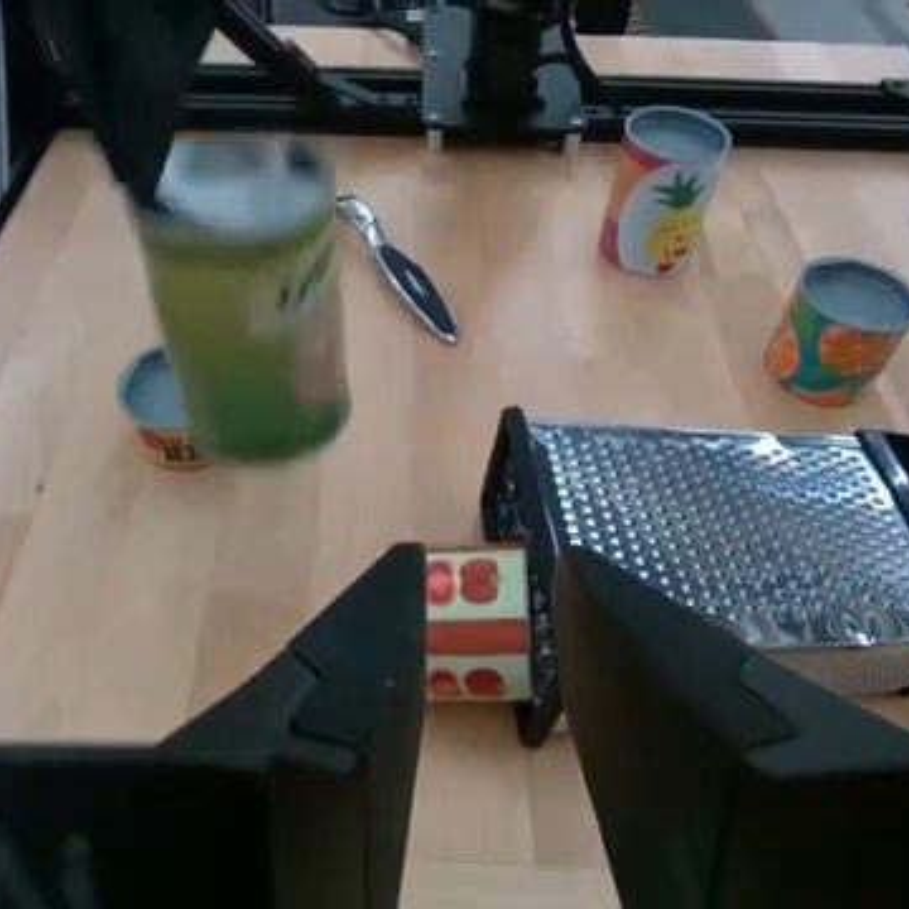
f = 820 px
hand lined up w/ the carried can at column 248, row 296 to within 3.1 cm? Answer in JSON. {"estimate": false}
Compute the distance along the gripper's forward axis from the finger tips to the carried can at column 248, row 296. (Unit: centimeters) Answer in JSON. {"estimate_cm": 16.2}
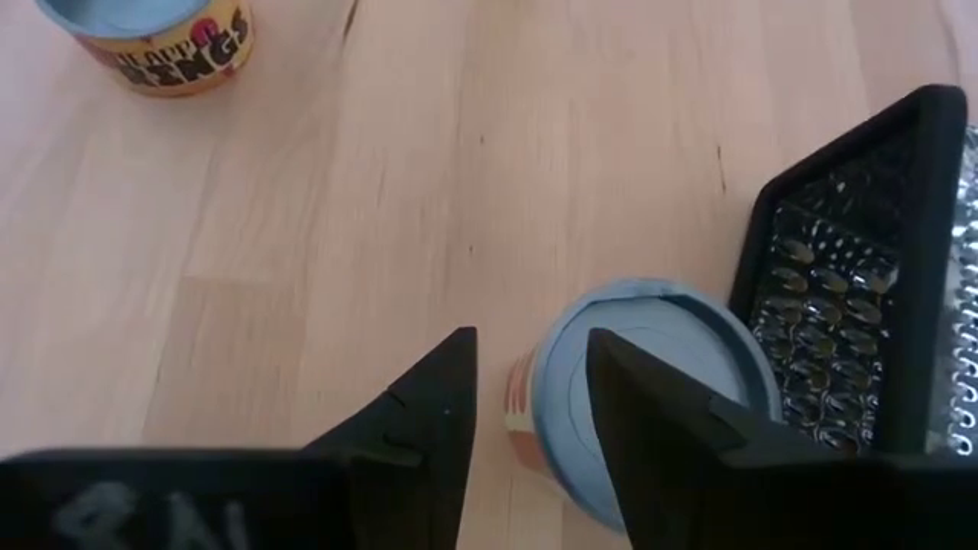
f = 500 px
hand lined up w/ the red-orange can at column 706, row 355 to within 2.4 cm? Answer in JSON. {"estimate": false}
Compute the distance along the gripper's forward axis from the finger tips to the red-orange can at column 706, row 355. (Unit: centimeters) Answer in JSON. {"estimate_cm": 0.7}
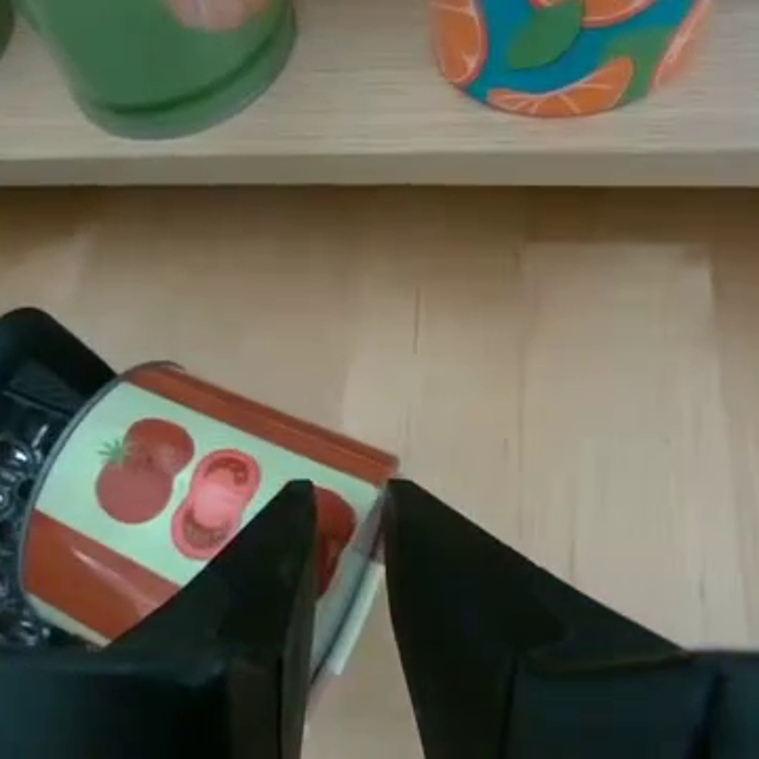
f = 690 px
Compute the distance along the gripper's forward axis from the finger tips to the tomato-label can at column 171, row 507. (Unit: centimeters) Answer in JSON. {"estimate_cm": 0.6}
